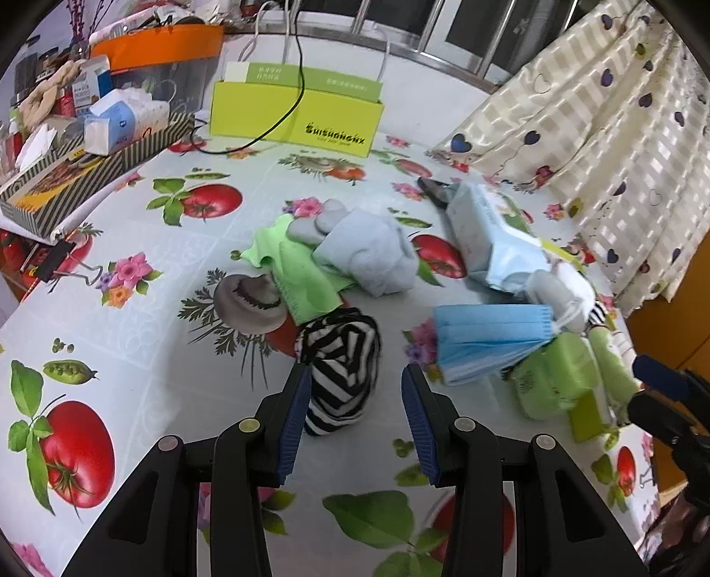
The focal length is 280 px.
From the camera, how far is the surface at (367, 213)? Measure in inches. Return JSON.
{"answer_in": 8}
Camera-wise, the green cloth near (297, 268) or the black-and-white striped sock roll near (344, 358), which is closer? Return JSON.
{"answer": "black-and-white striped sock roll"}
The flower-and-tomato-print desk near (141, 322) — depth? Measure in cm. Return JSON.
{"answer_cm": 15}
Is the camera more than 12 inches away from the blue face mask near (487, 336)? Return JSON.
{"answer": false}
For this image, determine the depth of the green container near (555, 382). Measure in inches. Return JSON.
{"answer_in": 6}
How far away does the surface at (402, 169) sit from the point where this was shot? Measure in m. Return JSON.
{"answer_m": 0.43}
